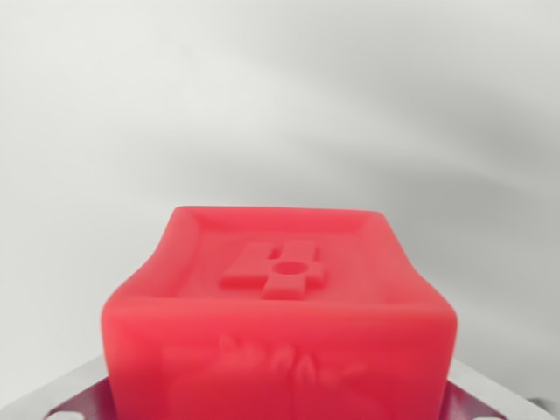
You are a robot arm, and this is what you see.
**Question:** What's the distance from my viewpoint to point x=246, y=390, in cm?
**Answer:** 7 cm

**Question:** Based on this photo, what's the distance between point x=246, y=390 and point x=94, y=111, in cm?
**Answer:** 22 cm

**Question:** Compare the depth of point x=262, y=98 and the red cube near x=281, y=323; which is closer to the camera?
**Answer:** the red cube near x=281, y=323

